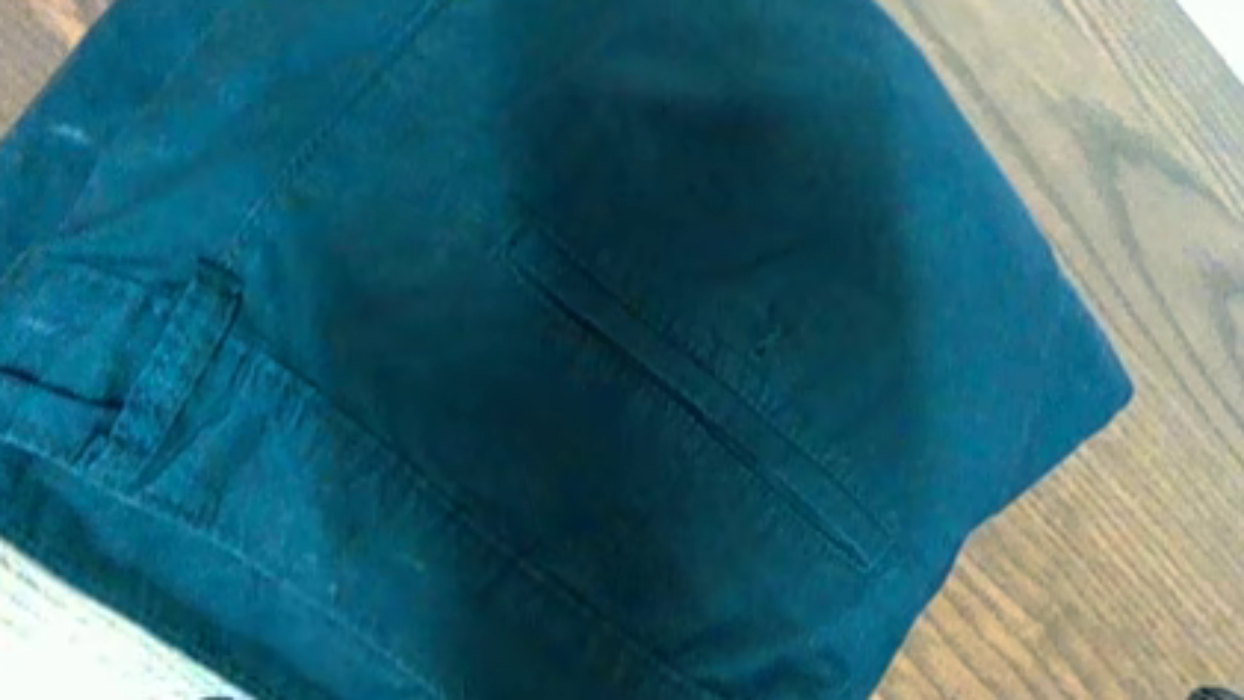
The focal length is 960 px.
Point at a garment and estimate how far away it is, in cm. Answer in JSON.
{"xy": [486, 285], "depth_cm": 23.1}
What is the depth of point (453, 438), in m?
0.231
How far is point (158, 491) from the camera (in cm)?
20.0
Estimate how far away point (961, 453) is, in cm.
29.1
